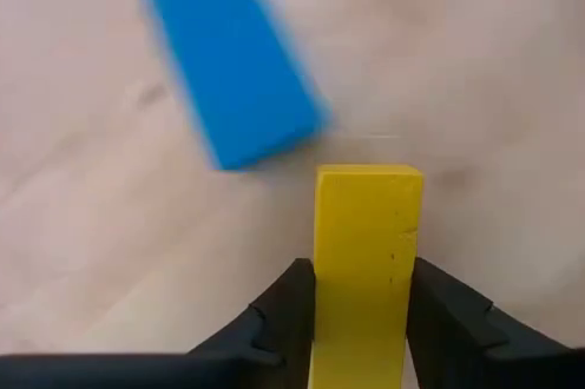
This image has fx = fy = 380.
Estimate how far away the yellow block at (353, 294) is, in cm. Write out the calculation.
Physical span ≈ 2.2 cm
Opposite edges: (316, 293), (408, 296)
Span in pixels = √((408 − 316)² + (296 − 293)²) = 92 px
Depth = focal length × physical span / span in pixels = 380 × 2.2 / 92 = 9.1 cm
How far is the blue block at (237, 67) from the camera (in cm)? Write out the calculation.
Physical span ≈ 2.7 cm
Opposite edges: (187, 88), (283, 48)
Span in pixels = √((283 − 187)² + (88 − 48)²) = 104 px
Depth = focal length × physical span / span in pixels = 380 × 2.7 / 104 = 9.9 cm
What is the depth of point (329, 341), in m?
0.09
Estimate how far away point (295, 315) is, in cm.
7.4
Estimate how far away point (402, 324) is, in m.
0.09
